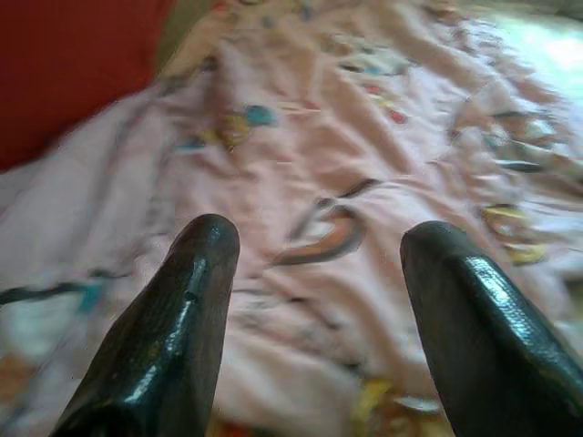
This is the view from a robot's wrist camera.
(1) Estimate depth: point 294,203. (in mm)
Solution: ~414 millimetres.
(2) please estimate depth for point 424,287
(in mm)
Solution: ~88 millimetres.
(3) the depth at point 205,196, in mm?
Solution: ~401 millimetres.
(4) Can you measure point 294,320 to point 519,197, in mm?
Solution: ~317 millimetres.
(5) What is the distance between point 366,278 and point 142,188, measured point to point, in mm?
Solution: ~255 millimetres.
(6) camera distance: point 366,278 less than point 519,197?
Solution: Yes.
